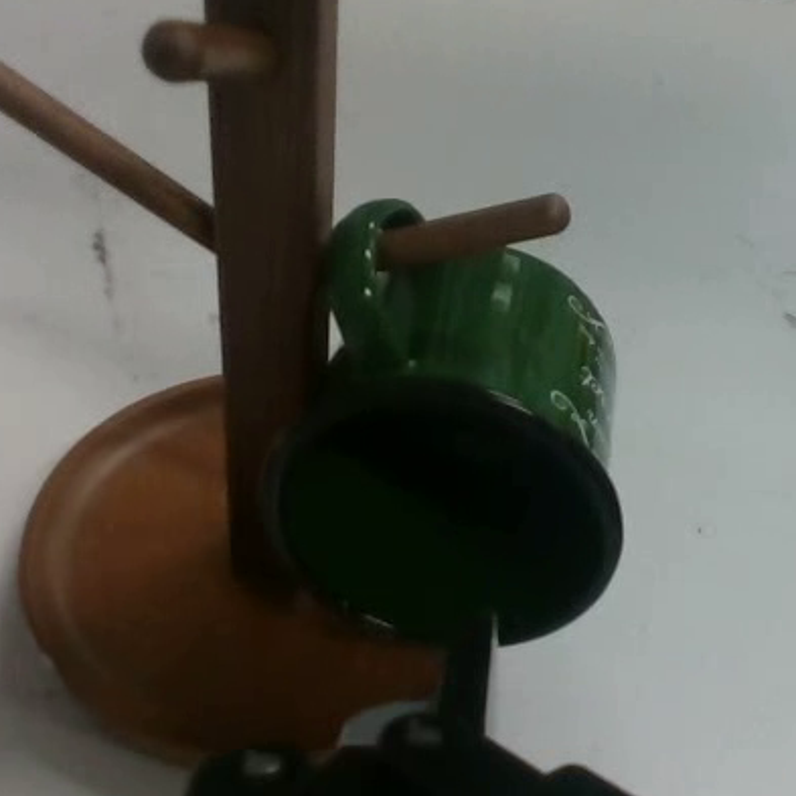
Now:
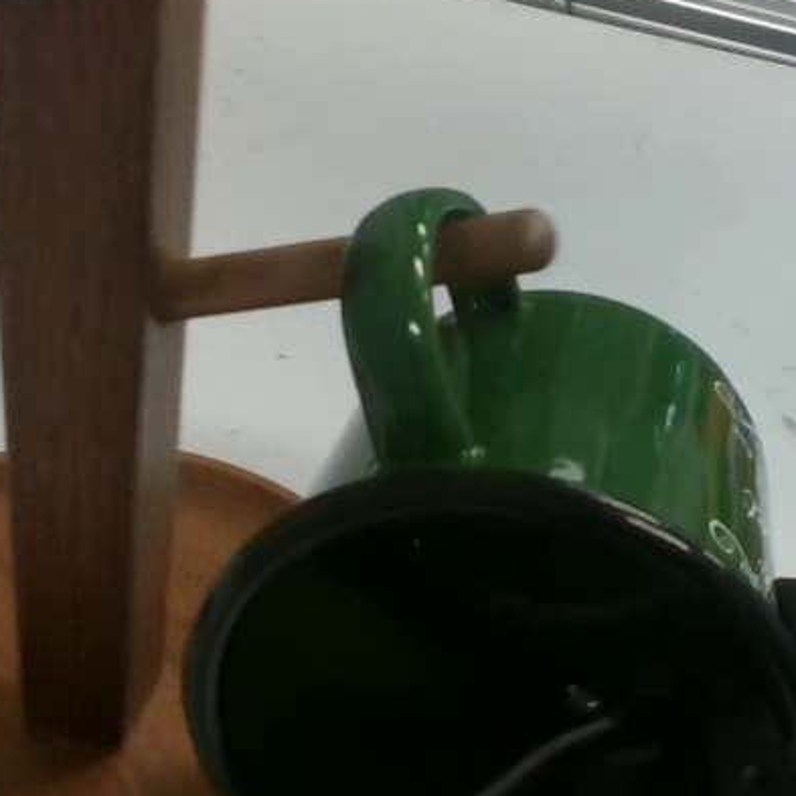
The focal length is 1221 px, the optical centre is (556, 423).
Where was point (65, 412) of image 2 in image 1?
[262, 350]
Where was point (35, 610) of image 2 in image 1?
[240, 487]
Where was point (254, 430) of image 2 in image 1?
hidden
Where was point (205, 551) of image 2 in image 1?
hidden
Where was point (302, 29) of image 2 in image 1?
[360, 12]
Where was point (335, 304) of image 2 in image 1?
hidden
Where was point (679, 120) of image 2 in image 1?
[689, 60]
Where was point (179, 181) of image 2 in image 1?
[327, 197]
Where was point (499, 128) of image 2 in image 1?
[533, 84]
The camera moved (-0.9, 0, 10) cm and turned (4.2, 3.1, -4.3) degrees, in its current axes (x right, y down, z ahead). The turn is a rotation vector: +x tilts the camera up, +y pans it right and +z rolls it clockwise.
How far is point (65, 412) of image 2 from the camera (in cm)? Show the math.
Same point in image 1: (262, 350)
Lens distortion: small
Without the rotation = (262, 350) rotated by (-4.2, -3.1, 4.3) degrees = (195, 415)
Shift in x = 195 − 65 = 130 px
Pixels from centre = 195 − 556 = -361 px
Depth = (focal length × move right − pixels from centre × move ahead) / shift = (1221 × (-0.9) − (-361) × 10) / 130 = (-1098.9 − (-3610)) / 130 = 2511.1 / 130 = 19.3 cm
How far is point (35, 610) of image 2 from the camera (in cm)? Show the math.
Same point in image 1: (240, 487)
Lens distortion: small
Without the rotation = (240, 487) rotated by (-4.2, -3.1, 4.3) degrees = (159, 552)
Shift in x = 159 − 35 = 124 px
Pixels from centre = 159 − 556 = -397 px
Depth = (focal length × move right − pixels from centre × move ahead) / shift = (1221 × (-0.9) − (-397) × 10) / 124 = (-1098.9 − (-3970)) / 124 = 2871.1 / 124 = 23.2 cm
